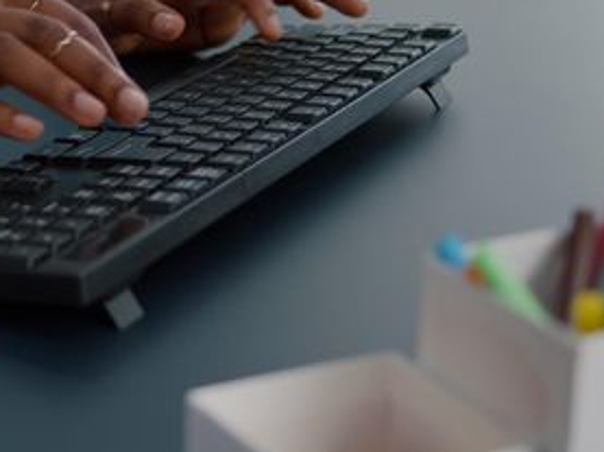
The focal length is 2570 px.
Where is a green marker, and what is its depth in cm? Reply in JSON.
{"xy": [509, 287], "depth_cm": 95.7}
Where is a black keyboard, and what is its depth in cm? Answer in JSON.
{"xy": [151, 173], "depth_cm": 130.7}
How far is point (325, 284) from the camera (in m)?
1.260
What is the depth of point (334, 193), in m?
1.400
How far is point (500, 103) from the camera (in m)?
1.571
